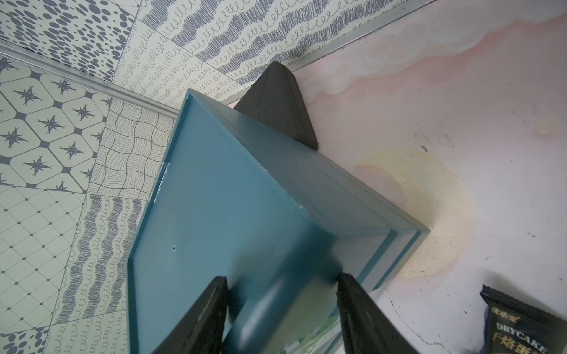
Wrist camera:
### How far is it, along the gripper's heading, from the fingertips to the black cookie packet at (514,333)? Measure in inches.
1 inch

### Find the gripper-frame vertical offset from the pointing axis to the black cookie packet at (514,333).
9.4 cm down

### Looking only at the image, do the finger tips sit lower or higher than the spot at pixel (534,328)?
higher

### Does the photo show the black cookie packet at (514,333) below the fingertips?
yes

